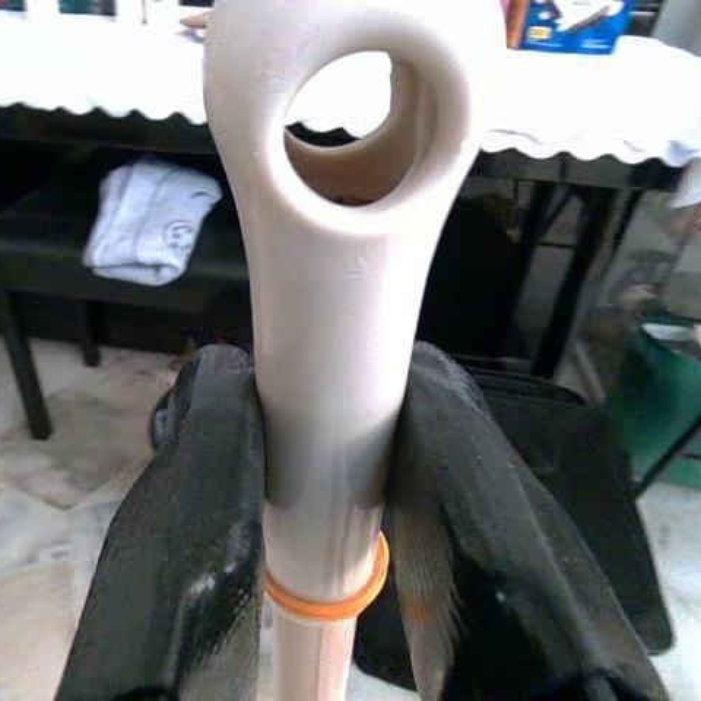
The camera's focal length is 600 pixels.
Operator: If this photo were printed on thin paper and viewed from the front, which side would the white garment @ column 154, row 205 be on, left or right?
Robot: Left.
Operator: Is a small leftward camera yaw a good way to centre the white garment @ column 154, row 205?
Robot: Yes.
